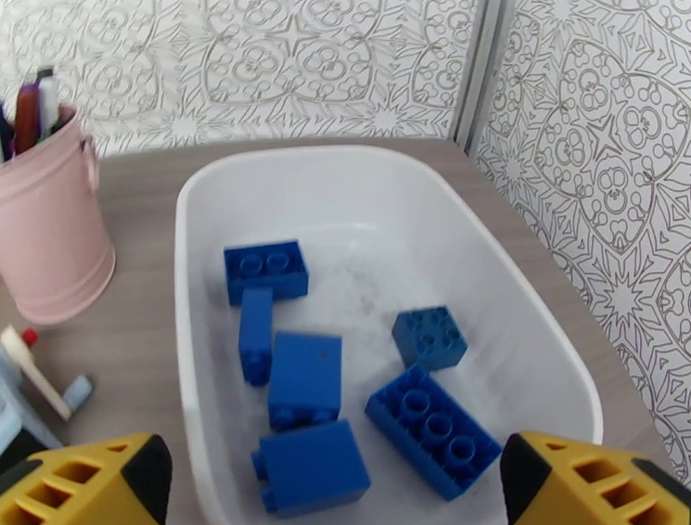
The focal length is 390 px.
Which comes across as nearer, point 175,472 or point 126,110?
point 175,472

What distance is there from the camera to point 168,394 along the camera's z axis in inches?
7.09

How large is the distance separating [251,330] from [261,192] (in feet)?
0.35

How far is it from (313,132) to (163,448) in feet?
1.38

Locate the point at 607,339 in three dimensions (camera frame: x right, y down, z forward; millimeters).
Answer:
(203, 58, 245)

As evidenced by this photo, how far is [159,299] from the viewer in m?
0.23

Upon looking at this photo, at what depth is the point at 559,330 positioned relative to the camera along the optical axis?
158 millimetres

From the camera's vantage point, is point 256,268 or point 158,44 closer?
point 256,268

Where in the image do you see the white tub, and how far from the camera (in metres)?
(346, 183), 0.266 metres

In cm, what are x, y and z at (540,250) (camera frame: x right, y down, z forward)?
(17.1, -1.1, 31.3)

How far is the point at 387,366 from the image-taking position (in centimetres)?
20.8

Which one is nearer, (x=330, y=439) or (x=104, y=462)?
(x=104, y=462)

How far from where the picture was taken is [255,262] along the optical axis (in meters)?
0.23

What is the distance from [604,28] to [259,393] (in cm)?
41.2

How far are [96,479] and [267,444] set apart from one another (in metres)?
0.09

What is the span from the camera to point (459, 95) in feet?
1.51

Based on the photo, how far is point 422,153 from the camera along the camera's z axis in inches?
16.50

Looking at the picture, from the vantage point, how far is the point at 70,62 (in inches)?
11.65
